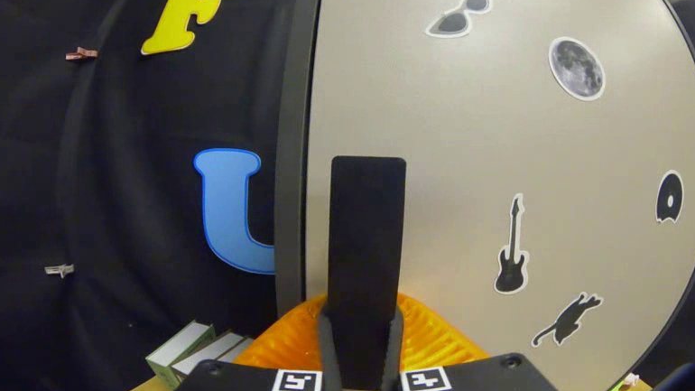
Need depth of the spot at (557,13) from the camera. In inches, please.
4.5 in

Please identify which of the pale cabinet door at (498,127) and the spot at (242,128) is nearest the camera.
the pale cabinet door at (498,127)

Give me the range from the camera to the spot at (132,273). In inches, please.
24.5 in

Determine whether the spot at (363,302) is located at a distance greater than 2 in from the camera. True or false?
true

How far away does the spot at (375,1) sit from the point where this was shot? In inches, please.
5.2 in

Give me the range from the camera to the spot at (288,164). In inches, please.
5.7 in

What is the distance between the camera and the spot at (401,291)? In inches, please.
5.6 in

